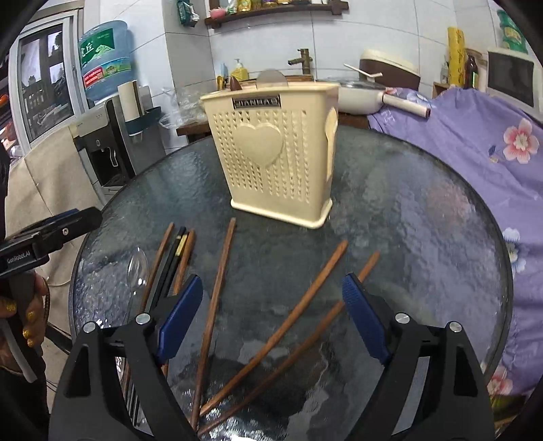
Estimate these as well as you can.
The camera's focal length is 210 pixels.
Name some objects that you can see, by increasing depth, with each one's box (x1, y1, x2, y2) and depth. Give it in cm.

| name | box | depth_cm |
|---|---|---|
| cream plastic utensil holder | [201, 82, 339, 229] | 19.7 |
| metal spoon | [116, 247, 149, 379] | 21.3 |
| brown wooden chopstick | [123, 223, 174, 394] | 23.1 |
| brown wooden chopstick | [161, 230, 195, 378] | 23.3 |
| white cooking pot | [335, 80, 430, 118] | 59.3 |
| brass faucet | [288, 49, 313, 75] | 80.5 |
| yellow soap bottle | [230, 59, 249, 81] | 93.0 |

